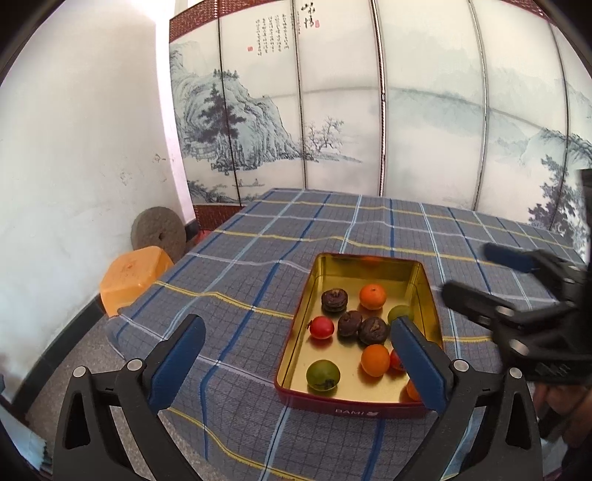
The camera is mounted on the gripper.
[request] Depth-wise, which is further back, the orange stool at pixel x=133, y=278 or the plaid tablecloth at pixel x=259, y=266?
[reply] The orange stool.
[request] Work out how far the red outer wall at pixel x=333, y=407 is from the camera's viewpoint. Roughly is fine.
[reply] 7 inches.
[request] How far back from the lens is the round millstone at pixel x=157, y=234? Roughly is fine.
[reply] 56 inches.
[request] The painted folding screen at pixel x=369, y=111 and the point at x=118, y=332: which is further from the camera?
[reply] The painted folding screen at pixel x=369, y=111.
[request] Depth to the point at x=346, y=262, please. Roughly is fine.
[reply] 15 inches.
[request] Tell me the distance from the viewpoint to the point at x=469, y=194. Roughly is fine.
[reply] 33 inches.
